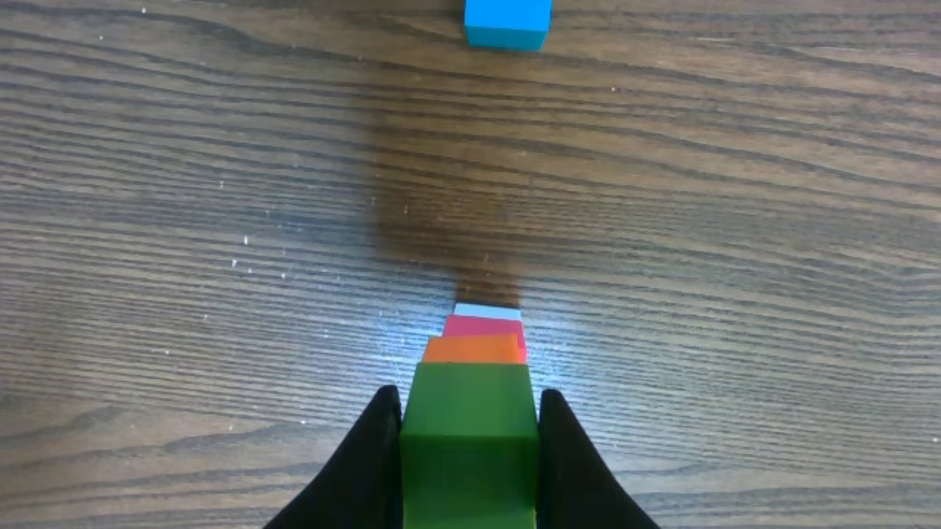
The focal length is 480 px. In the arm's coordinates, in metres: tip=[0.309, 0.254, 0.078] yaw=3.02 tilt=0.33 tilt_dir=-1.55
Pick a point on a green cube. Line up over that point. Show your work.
Green cube: pixel (468, 443)
Spot straight below the gripper: (469, 417)
Offset right in the picture ≈ 0.001 m
Offset up in the picture ≈ 0.005 m, after correcting for the viewing angle (in raw pixels, the point is below the landing spot)
Picture right, in the arm's axes = (cos(yaw), sin(yaw)) = (cos(3.02), sin(3.02)) = (-0.993, 0.121)
Picture up, in the arm's axes = (-sin(yaw), cos(yaw)) = (-0.121, -0.993)
Move = offset right × picture right + offset up × picture up = 0.001 × (-0.993, 0.121) + 0.005 × (-0.121, -0.993) = (-0.002, -0.005) m
Goal = tip + move = (0.309, 0.254) + (-0.002, -0.005) = (0.307, 0.249) m
Distance to move = √((-0.002)² + (-0.005)²) = 0.005 m
Lined up to begin with (within 0.02 m)? 0.005 < 0.02, so yes
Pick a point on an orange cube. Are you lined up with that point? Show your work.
Orange cube: pixel (474, 348)
Spot straight below the gripper: (469, 417)
Offset right in the picture ≈ 0.000 m
Offset up in the picture ≈ 0.008 m
Picture right, in the arm's axes = (cos(yaw), sin(yaw)) = (cos(3.02), sin(3.02)) = (-0.993, 0.121)
Picture up, in the arm's axes = (-sin(yaw), cos(yaw)) = (-0.121, -0.993)
Move = offset right × picture right + offset up × picture up = 0.000 × (-0.993, 0.121) + 0.008 × (-0.121, -0.993) = (-0.001, -0.008) m
Goal = tip + move = (0.309, 0.254) + (-0.001, -0.008) = (0.308, 0.246) m
Distance to move = √((-0.001)² + (-0.008)²) = 0.008 m
Lined up (within 0.02 m)? 0.008 < 0.02, so yes
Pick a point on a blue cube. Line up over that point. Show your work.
Blue cube: pixel (507, 22)
Spot straight below the gripper: (469, 417)
Offset right in the picture ≈ 0.006 m
Offset up in the picture ≈ 0.096 m
Picture right, in the arm's axes = (cos(yaw), sin(yaw)) = (cos(3.02), sin(3.02)) = (-0.993, 0.121)
Picture up, in the arm's axes = (-sin(yaw), cos(yaw)) = (-0.121, -0.993)
Move = offset right × picture right + offset up × picture up = 0.006 × (-0.993, 0.121) + 0.096 × (-0.121, -0.993) = (-0.018, -0.095) m
Goal = tip + move = (0.309, 0.254) + (-0.018, -0.095) = (0.291, 0.159) m
Distance to move = √((-0.018)² + (-0.095)²) = 0.097 m
Lined up to begin with (within 0.02 m)? 0.097 ≥ 0.02, so no
